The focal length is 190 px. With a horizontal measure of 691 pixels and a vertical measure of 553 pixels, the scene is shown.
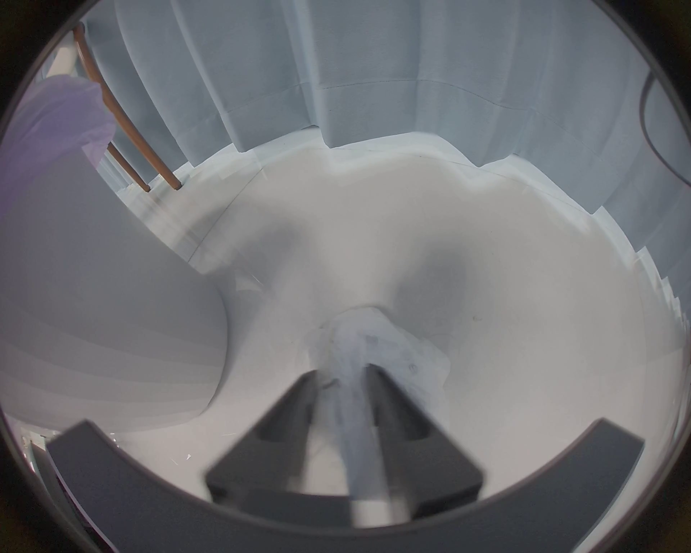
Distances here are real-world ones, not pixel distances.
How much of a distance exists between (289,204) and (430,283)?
0.21 meters

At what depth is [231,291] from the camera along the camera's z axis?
19.4 centimetres

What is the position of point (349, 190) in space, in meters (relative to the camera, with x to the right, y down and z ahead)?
(0.006, -0.119, 0.241)

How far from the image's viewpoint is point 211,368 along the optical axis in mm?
137

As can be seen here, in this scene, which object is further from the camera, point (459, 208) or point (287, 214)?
point (287, 214)

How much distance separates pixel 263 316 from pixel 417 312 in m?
0.15

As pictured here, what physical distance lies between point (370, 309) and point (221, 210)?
0.30 meters

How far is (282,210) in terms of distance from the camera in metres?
0.24

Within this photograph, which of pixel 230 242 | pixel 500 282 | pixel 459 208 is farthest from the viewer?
pixel 230 242

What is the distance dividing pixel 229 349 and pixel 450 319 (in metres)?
0.21

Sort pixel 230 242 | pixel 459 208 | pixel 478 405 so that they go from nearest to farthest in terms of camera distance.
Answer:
pixel 478 405, pixel 459 208, pixel 230 242

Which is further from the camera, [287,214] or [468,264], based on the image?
[287,214]

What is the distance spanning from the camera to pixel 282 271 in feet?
0.64

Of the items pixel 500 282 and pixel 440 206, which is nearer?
pixel 500 282

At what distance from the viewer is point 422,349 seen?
0.446ft

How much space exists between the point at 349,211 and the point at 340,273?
87mm

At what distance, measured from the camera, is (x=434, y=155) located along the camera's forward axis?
257 mm

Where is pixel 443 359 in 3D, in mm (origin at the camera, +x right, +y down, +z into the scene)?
(79, 65, 132)

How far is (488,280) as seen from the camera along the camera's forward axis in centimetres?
15.5

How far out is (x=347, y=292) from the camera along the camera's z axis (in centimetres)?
17.2

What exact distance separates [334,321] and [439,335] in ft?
0.30

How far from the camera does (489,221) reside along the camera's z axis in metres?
0.18

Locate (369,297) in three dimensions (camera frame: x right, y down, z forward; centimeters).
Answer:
(2.2, 1.8, 16.7)
